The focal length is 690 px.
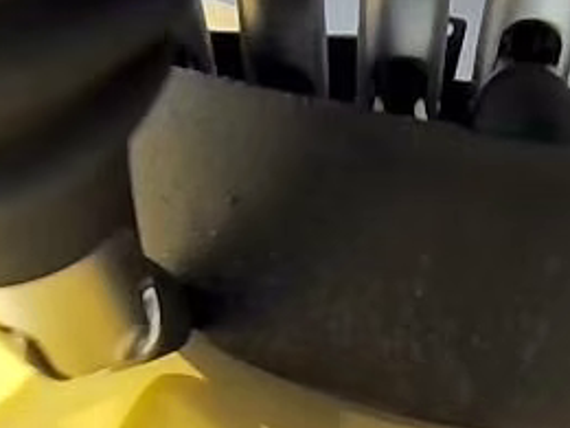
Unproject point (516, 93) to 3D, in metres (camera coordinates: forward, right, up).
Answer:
(0.115, 0.039, 0.021)

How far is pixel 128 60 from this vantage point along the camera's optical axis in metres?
0.076

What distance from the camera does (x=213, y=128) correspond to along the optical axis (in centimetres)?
13.1

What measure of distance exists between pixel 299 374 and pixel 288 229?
0.034m

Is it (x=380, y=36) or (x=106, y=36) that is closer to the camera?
(x=106, y=36)

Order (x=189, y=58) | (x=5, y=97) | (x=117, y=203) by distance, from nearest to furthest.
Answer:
(x=5, y=97), (x=117, y=203), (x=189, y=58)

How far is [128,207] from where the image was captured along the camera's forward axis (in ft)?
0.364

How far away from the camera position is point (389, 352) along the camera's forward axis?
143 mm

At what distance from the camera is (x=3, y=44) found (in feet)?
0.217

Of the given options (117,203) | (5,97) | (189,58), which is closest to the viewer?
(5,97)

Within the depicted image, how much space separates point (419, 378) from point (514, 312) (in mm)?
30

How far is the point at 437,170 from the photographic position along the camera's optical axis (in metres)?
0.109

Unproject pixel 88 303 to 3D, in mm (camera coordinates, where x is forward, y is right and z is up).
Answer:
(118, -32, -15)

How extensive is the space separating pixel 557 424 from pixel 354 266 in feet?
0.181

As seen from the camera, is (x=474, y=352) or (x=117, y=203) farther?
(x=474, y=352)

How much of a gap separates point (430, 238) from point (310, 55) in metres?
0.052

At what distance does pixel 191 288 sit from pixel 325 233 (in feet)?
0.111

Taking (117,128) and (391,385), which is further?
(391,385)

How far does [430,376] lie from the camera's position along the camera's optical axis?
0.143m

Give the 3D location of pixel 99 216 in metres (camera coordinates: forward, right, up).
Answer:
(0.103, -0.027, 0.000)

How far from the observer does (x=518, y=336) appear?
0.128m

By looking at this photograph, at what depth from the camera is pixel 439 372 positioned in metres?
0.142

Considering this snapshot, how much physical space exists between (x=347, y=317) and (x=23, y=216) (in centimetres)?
7.2
